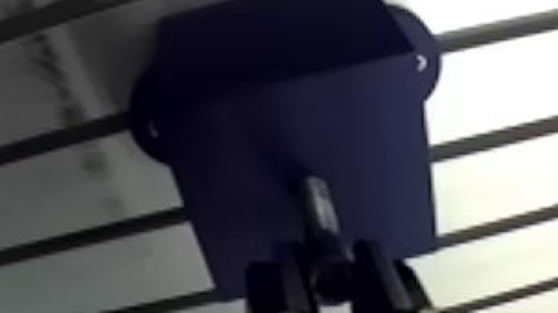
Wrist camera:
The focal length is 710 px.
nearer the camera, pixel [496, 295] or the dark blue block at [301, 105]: the dark blue block at [301, 105]
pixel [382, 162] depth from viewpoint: 8.1 in
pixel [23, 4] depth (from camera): 9.3 in
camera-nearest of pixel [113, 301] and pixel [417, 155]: pixel [417, 155]
